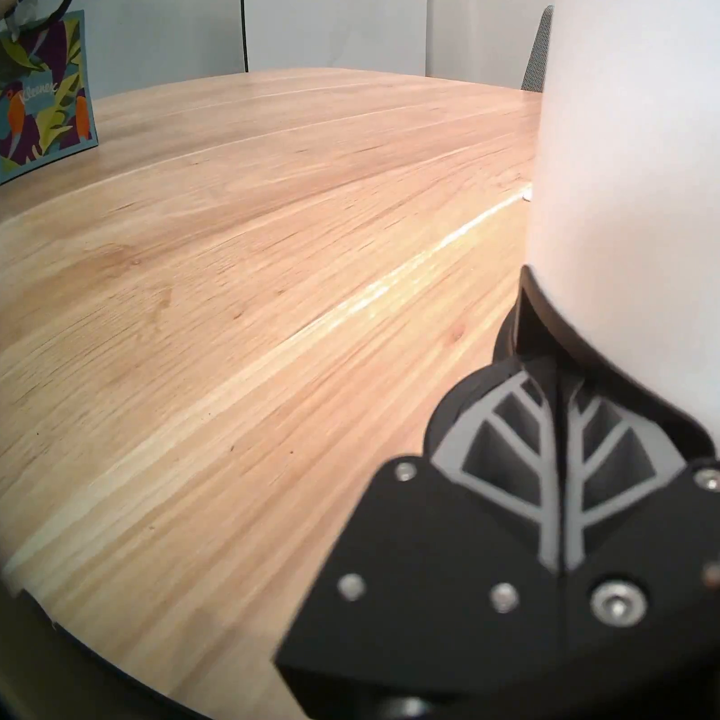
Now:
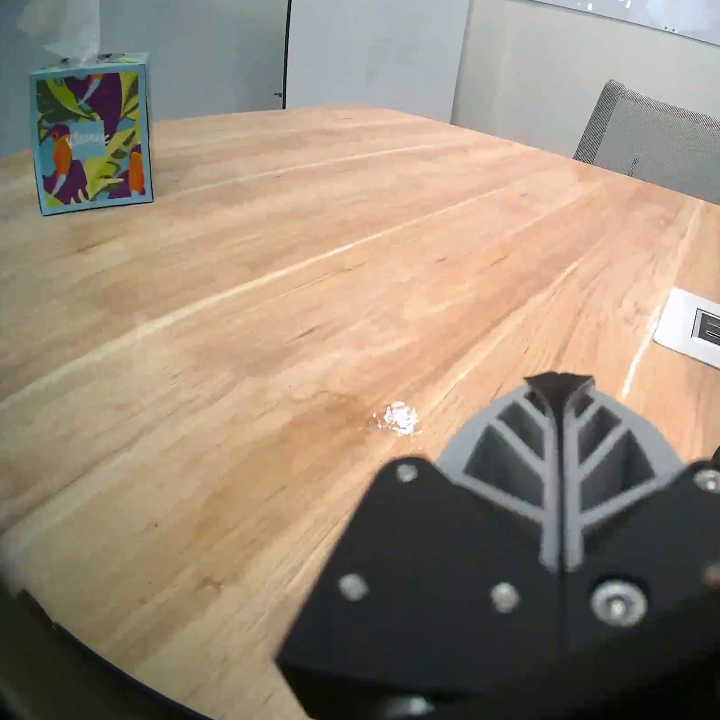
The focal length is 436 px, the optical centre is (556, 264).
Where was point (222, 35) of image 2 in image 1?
[182, 37]
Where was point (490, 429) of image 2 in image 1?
on the gripper
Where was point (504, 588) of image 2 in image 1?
on the gripper
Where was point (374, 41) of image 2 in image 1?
[333, 22]
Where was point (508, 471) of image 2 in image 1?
on the gripper
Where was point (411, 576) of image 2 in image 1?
on the gripper
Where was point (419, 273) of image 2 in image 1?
[270, 161]
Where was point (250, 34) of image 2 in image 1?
[209, 32]
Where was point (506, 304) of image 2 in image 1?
[353, 176]
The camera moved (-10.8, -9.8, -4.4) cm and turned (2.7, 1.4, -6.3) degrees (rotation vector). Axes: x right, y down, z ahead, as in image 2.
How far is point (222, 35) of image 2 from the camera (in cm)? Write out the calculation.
Match in image 1: (182, 37)
Lens distortion: too large to triangulate
Depth ≈ 159.9 cm
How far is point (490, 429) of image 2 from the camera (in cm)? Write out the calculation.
Match in image 1: it moves with the camera, so can't triangulate
Depth ≈ 8.8 cm
